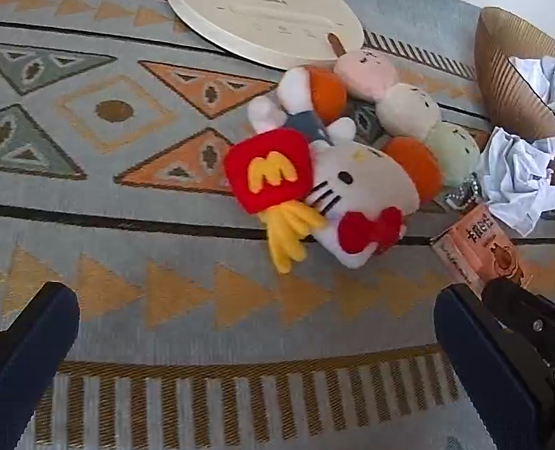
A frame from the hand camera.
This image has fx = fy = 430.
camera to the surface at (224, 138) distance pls 8.4 inches
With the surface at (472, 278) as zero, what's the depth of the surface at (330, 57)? 2.2 inches
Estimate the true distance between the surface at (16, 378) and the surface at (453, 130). 10.0 inches
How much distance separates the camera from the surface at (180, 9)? 9.7 inches
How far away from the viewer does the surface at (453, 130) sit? 9.7 inches
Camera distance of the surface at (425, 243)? 8.9 inches
